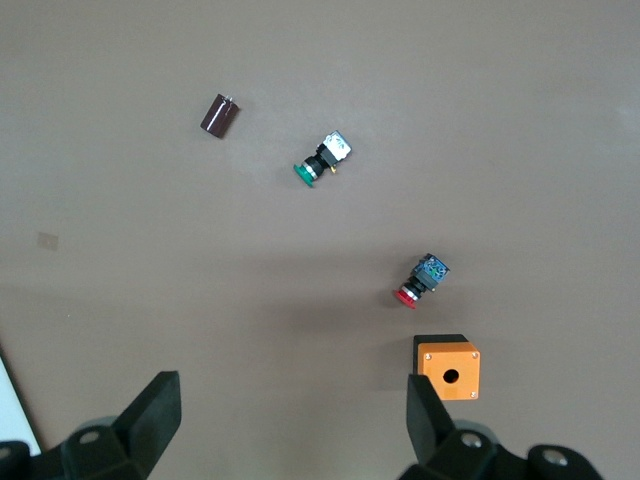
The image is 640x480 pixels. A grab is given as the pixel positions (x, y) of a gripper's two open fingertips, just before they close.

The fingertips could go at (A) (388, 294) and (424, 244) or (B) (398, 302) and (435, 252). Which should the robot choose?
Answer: B

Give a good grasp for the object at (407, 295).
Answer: [[399, 264], [443, 292]]

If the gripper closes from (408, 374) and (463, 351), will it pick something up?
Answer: No

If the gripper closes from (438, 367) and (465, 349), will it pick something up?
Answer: No

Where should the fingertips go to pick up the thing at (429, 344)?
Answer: [[426, 373], [477, 342]]

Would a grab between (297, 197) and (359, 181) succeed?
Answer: No

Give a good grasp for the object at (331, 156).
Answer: [[310, 144], [338, 176]]

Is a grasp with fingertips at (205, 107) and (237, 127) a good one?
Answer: Yes

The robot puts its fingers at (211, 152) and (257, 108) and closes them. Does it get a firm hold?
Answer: No

